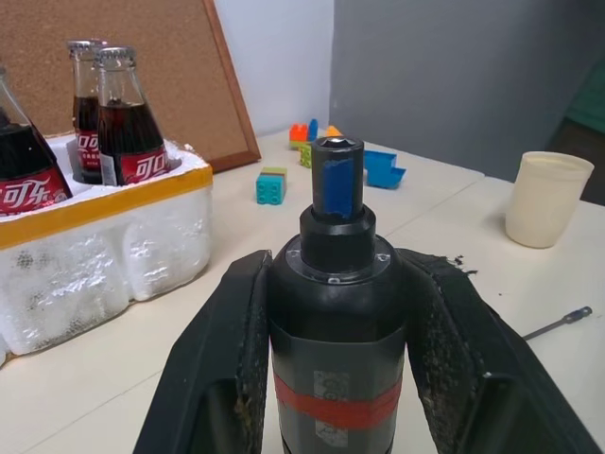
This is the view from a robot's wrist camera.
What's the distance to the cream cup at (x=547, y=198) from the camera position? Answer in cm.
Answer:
35.6
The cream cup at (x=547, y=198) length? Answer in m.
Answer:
0.099
